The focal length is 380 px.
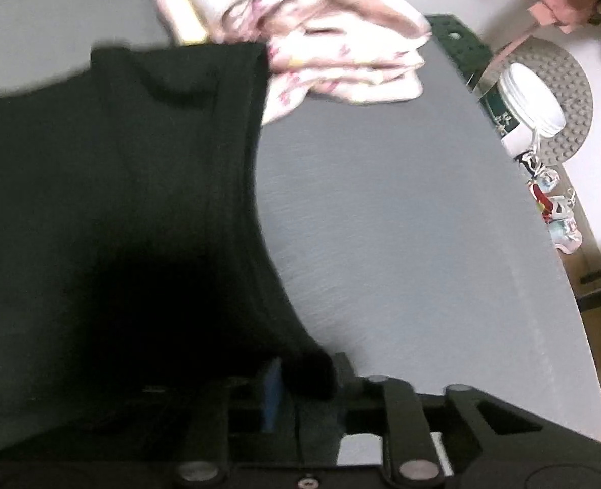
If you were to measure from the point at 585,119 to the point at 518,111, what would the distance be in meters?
0.41

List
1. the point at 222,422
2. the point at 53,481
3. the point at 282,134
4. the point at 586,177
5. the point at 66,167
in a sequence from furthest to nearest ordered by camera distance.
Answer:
the point at 586,177 → the point at 282,134 → the point at 66,167 → the point at 222,422 → the point at 53,481

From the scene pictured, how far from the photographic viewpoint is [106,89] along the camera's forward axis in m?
0.15

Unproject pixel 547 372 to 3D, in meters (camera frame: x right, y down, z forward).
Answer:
(0.179, 0.089, 0.221)

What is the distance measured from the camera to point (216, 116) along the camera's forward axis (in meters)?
0.16

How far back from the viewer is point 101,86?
0.15 metres

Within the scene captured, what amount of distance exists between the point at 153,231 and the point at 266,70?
106 millimetres

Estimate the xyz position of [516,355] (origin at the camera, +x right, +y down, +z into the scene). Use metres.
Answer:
(0.144, 0.072, 0.216)

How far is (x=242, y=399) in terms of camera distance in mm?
83

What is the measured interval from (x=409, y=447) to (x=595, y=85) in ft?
4.75

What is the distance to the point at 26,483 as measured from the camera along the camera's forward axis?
0.04m

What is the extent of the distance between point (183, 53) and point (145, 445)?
0.556 feet

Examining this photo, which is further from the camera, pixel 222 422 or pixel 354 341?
pixel 354 341

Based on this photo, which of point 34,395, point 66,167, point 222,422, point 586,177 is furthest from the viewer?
point 586,177

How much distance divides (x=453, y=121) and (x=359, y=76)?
0.321 ft

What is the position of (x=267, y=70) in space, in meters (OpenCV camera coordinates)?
(-0.018, -0.092, 0.186)

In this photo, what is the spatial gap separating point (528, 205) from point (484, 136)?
7.0 centimetres

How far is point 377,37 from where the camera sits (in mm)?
211

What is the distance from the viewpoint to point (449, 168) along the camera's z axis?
0.834 ft

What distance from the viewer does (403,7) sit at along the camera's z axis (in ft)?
0.64

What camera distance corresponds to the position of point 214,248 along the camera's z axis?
5.56 inches

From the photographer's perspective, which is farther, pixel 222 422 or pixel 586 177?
pixel 586 177

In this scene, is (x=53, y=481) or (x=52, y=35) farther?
(x=52, y=35)
